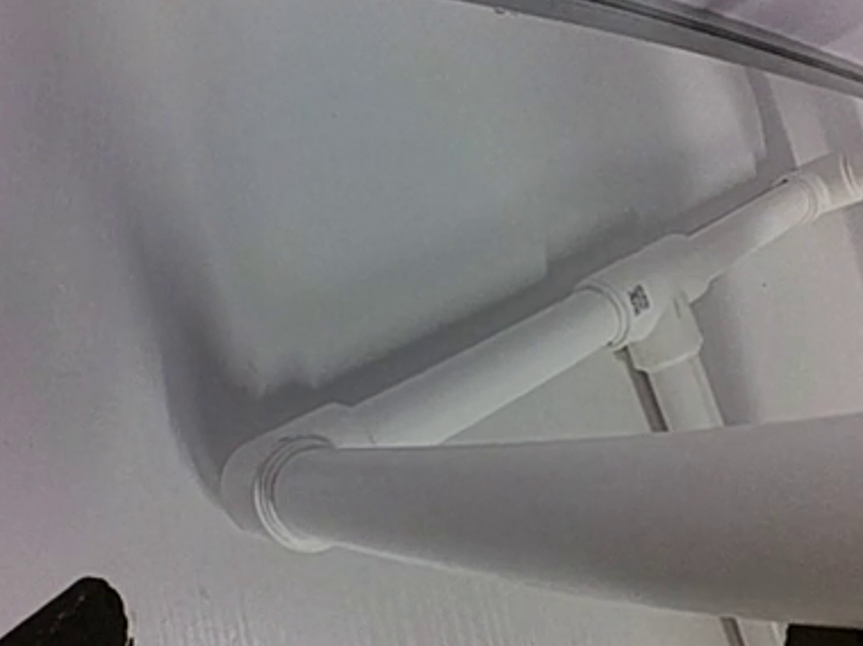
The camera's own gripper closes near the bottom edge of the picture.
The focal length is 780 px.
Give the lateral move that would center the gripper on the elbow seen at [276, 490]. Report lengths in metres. Left 0.053 m.
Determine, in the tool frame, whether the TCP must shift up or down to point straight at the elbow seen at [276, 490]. Down.
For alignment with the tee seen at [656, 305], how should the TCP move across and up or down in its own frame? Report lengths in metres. Right 0.081 m and down 0.081 m.
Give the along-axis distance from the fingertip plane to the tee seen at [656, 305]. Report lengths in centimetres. Approx. 22.1 cm.
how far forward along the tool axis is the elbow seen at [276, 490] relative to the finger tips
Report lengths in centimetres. Approx. 9.1 cm.
